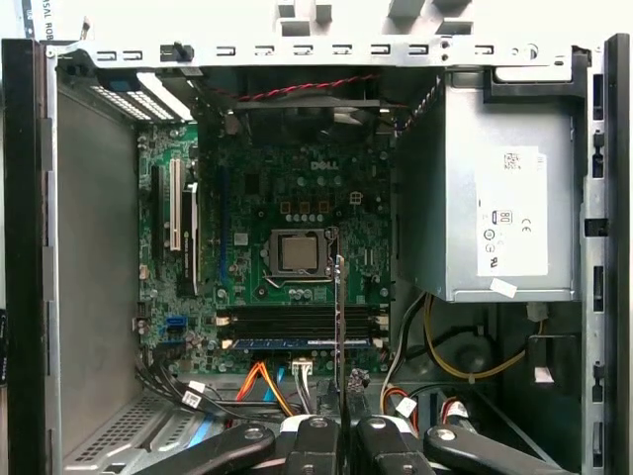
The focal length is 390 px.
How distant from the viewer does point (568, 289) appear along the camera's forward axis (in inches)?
9.28

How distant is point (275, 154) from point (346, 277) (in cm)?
13.7

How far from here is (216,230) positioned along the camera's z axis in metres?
0.35

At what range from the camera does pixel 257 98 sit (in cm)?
23.5

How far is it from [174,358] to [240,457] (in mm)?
307

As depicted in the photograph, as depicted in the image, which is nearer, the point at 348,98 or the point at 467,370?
the point at 348,98

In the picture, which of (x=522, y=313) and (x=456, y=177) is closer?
(x=456, y=177)

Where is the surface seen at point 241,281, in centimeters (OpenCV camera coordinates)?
(-7.1, 3.7, 37.9)

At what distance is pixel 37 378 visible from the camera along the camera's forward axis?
8.94 inches

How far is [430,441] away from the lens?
0.10m

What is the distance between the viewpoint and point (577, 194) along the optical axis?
234 millimetres

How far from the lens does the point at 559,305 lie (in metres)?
0.27

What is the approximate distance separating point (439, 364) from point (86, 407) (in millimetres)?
290

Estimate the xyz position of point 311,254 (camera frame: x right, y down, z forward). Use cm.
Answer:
(-0.4, 1.1, 37.4)

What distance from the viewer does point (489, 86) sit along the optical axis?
8.98 inches

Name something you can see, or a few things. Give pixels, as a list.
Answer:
- ram (340,307)
- cables (272,385)

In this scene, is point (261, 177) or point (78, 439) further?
point (261, 177)
